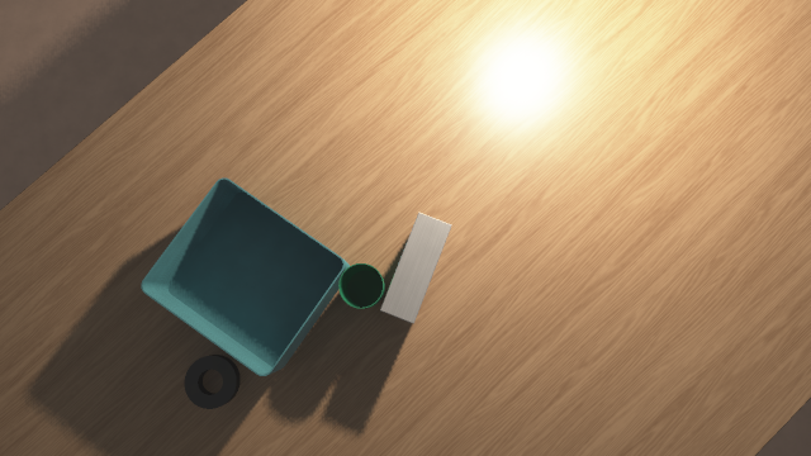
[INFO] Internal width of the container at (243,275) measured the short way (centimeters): 16.6 centimeters
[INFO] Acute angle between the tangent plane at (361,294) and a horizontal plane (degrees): 0 deg
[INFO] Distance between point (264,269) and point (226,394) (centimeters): 16.6 centimeters
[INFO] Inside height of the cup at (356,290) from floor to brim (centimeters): 8.2 centimeters
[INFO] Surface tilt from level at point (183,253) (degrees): 89 deg
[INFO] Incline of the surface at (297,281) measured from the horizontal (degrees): 0 deg
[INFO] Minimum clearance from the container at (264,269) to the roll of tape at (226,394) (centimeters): 2.2 centimeters
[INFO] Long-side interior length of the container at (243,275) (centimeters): 18.7 centimeters
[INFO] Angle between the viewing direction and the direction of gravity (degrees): 8 deg
